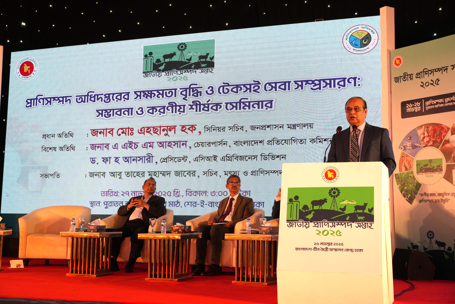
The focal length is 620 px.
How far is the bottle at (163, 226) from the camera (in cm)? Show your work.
Edge pixels: (164, 218), (163, 233)
True span ≈ 16.4 cm
Span in pixels = √((164 − 163)² + (233 − 218)²) = 15 px
Distance from the camera = focal length × true span ÷ span in pixels = 620 × 16.4 ÷ 15 = 677.9 cm
